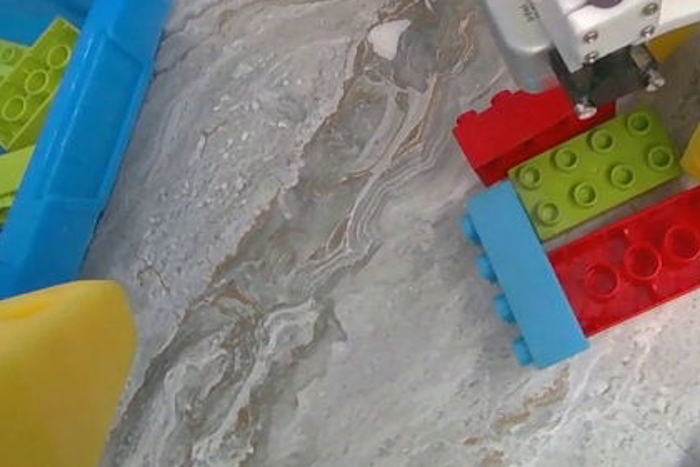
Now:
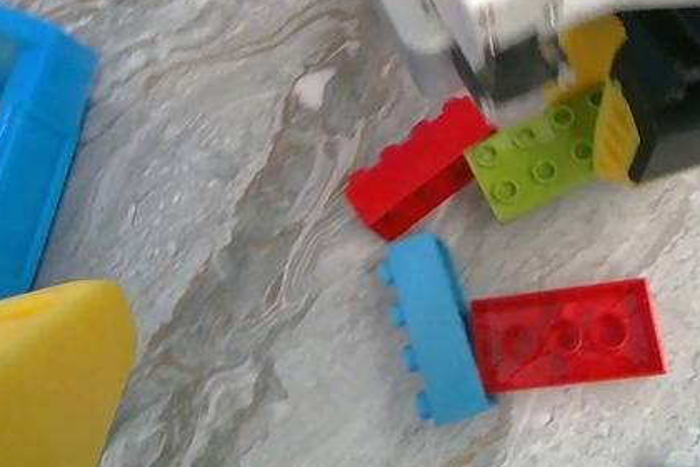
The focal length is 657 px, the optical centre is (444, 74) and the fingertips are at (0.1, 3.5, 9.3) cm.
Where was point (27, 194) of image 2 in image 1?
[106, 118]
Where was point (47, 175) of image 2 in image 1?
[124, 102]
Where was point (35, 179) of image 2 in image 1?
[114, 104]
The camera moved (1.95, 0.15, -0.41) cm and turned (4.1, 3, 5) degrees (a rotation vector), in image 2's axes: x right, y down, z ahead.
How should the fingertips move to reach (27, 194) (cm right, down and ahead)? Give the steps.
Same point in image 1: (106, 118)
Lens distortion: too large to triangulate
Depth by eye ≈ 27.9 cm
Right of the camera ≈ -18.0 cm
Down from the camera ≈ 5.2 cm
Offset = (right, down, depth) − fingertips = (-18.0, 5.2, 27.9) − (0.1, 3.5, 9.3) = (-18.1, 1.7, 18.6) cm
Between the fingers? no
